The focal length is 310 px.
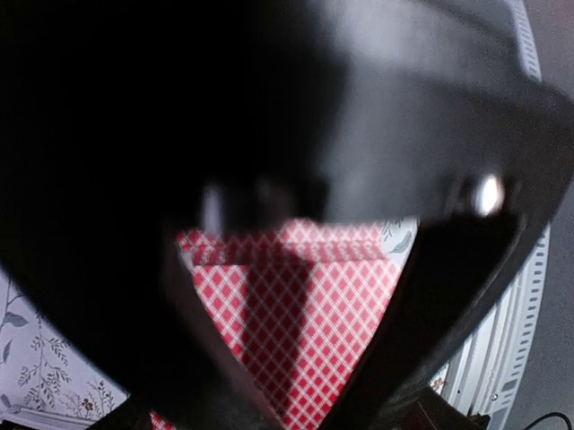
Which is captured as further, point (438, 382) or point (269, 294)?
point (438, 382)

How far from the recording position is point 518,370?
274 millimetres

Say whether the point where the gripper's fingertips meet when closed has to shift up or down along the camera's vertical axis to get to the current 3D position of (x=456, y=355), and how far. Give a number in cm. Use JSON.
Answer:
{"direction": "down", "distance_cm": 10.2}

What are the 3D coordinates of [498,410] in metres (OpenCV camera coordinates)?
(0.278, 0.261, 0.271)

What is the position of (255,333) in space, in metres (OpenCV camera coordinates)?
(-0.006, 0.027, 0.062)

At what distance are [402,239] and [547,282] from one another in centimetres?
23.7

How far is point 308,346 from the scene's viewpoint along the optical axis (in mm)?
64

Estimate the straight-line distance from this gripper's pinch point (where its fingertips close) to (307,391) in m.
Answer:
0.033

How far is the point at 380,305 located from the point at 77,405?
331 millimetres

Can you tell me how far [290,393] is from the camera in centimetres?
6.2

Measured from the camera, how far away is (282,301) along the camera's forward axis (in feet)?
0.211

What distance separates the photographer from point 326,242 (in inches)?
3.00

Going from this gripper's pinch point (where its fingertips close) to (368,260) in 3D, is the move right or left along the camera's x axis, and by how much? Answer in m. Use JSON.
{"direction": "right", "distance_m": 0.019}

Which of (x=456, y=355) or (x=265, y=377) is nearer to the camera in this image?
(x=265, y=377)

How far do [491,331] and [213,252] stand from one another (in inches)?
13.45

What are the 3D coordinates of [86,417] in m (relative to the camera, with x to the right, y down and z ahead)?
(-0.205, 0.214, 0.220)

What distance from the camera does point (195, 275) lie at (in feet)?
0.200

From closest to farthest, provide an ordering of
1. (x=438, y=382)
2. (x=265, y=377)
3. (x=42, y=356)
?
(x=265, y=377) → (x=42, y=356) → (x=438, y=382)

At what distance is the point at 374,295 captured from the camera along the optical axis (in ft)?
0.228

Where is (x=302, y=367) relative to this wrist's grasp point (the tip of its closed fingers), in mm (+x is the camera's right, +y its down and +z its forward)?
(4, -16, -30)

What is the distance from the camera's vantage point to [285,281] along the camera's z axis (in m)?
0.065

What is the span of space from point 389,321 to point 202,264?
0.039 m

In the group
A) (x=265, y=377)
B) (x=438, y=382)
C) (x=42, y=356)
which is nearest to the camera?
(x=265, y=377)

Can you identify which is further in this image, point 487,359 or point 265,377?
point 487,359

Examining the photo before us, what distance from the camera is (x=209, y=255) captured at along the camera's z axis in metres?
0.065

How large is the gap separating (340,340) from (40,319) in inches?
11.88
